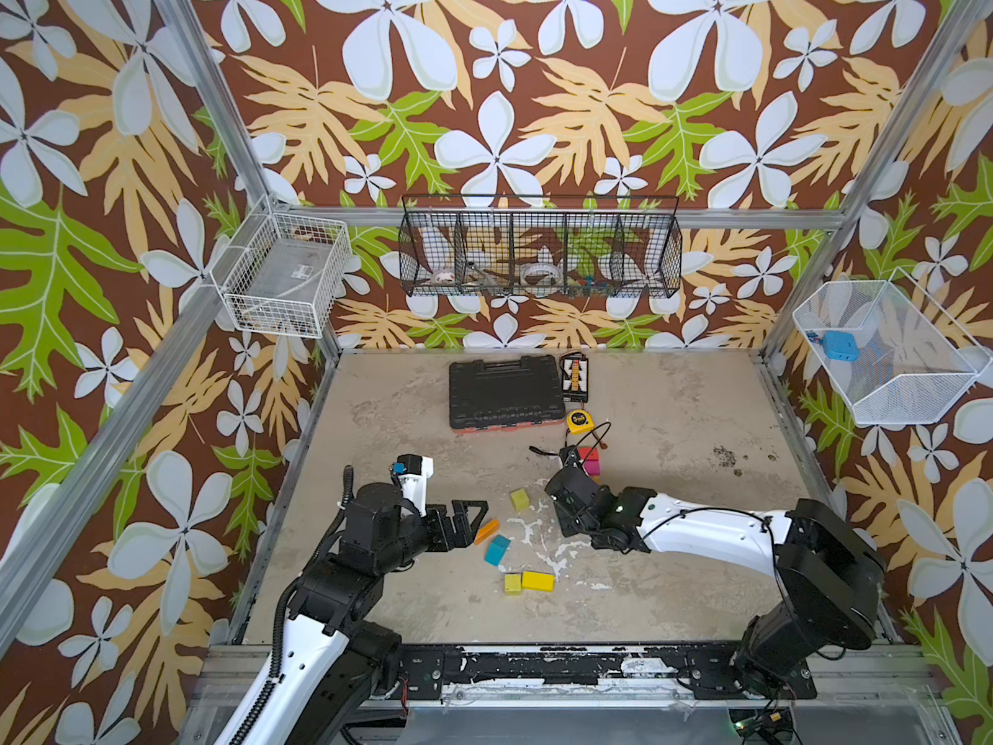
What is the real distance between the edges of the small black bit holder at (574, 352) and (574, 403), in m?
0.155
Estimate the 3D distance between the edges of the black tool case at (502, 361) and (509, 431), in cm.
20.0
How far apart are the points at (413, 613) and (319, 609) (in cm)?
34.9
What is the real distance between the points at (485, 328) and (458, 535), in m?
0.680
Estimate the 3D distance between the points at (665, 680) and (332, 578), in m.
0.578
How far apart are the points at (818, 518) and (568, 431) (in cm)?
61.4
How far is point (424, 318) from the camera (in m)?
1.190
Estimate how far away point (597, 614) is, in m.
0.820
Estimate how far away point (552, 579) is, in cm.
84.5
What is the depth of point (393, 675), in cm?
67.5
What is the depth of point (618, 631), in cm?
80.4
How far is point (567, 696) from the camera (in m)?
0.745
